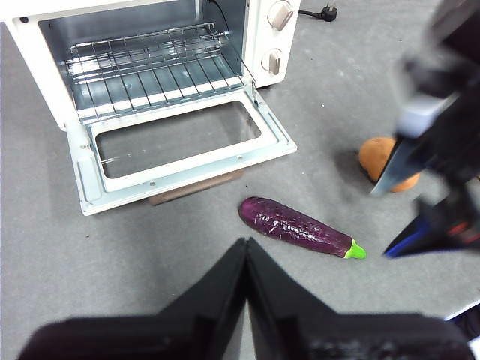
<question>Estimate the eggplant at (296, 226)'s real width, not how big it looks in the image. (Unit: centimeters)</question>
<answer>Looks like 4.1 cm.</answer>
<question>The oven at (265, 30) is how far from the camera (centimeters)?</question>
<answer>It's 49.1 cm away.</answer>
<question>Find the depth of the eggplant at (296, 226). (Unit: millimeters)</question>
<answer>Looks like 435 mm.</answer>
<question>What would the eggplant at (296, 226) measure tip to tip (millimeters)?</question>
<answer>About 168 mm.</answer>
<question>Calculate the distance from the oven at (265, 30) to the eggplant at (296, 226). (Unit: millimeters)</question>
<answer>My estimate is 283 mm.</answer>
